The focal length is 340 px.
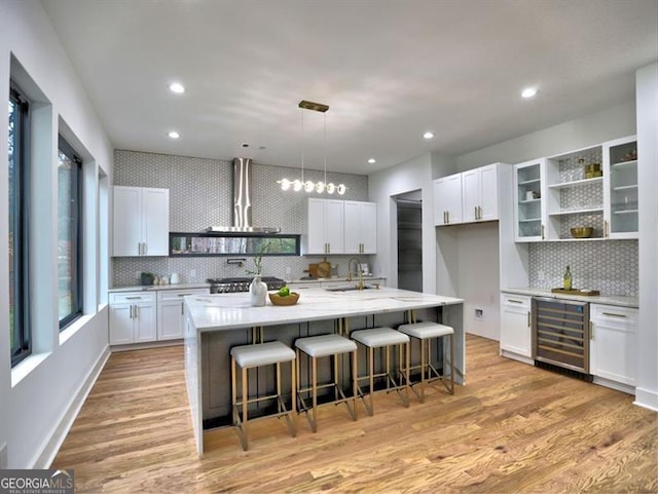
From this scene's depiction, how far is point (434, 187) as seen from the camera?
518 cm

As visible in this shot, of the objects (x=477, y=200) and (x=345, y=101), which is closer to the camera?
(x=345, y=101)

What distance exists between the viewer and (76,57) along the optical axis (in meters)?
2.59

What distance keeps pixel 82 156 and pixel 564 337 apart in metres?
5.32

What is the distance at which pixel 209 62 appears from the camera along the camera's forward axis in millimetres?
2678

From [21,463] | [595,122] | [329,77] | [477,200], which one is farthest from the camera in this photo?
[477,200]

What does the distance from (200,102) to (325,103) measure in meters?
1.25

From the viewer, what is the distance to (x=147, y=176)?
516 cm

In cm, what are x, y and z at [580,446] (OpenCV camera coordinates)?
(172, 136, 230)

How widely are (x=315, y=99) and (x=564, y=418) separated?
11.6 feet

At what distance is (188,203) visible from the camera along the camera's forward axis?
5.43m

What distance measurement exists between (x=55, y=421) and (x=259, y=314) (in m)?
1.53

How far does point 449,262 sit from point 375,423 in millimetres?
3321

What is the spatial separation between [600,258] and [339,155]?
365 cm

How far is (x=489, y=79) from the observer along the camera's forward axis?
2.99 m

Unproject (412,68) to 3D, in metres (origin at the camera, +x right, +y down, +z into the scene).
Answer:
(0.69, -1.48, 2.79)

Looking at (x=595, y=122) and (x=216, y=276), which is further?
(x=216, y=276)

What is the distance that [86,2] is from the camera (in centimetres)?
205

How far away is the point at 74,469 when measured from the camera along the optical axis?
2068mm

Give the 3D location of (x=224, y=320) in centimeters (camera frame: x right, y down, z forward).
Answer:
(-73, 52, 236)

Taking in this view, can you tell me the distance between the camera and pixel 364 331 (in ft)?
10.1

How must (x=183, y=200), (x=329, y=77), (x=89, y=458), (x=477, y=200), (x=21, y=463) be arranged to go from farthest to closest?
(x=183, y=200) > (x=477, y=200) > (x=329, y=77) > (x=89, y=458) > (x=21, y=463)
